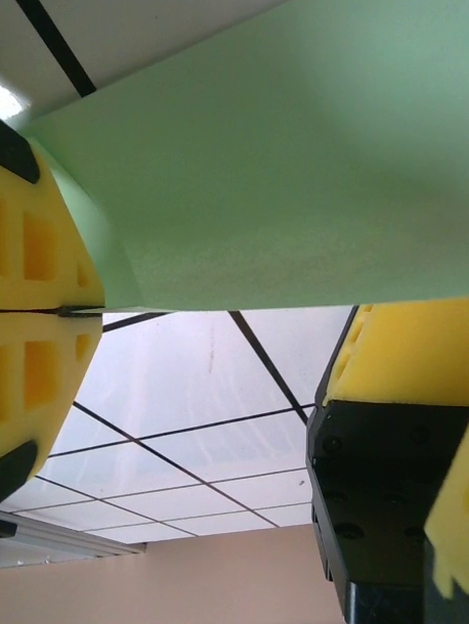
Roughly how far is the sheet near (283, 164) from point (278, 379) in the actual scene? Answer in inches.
4.5
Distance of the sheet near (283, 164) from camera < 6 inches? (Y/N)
Y.
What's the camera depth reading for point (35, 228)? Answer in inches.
2.7
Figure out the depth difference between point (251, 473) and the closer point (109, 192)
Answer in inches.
7.7
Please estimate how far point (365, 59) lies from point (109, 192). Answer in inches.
2.6
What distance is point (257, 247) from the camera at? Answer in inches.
4.5
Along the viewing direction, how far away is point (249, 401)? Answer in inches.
8.1
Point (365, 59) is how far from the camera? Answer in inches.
3.2
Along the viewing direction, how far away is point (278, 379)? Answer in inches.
7.4
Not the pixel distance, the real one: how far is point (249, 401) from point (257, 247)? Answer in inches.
4.4
